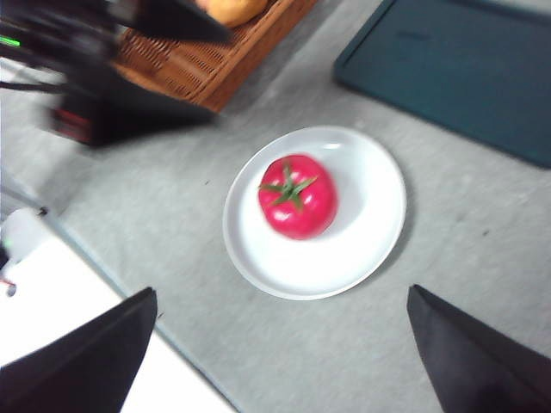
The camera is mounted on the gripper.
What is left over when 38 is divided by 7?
The remainder is 3.
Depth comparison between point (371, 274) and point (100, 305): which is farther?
point (100, 305)
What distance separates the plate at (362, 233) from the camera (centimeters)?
37.5 cm
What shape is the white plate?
Round, like a circle
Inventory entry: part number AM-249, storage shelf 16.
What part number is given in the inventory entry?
The part number is AM-249.
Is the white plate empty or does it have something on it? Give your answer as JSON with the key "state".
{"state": "has something on it"}
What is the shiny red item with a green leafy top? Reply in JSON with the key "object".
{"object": "tomato"}
